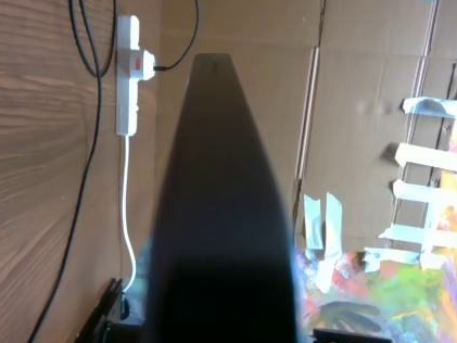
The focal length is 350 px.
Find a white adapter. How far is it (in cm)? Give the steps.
Position in the image: (135, 58)
Edges: (135, 16), (135, 130)
Span in the image = 130 - 16 = 114 px
Physical span: about 20.1 cm
Distance = focal length * physical span / span in the image = 350 * 20.1 / 114 = 61.7 cm
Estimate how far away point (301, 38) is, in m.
0.967
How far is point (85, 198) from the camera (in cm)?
51.3
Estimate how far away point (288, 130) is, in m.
1.025
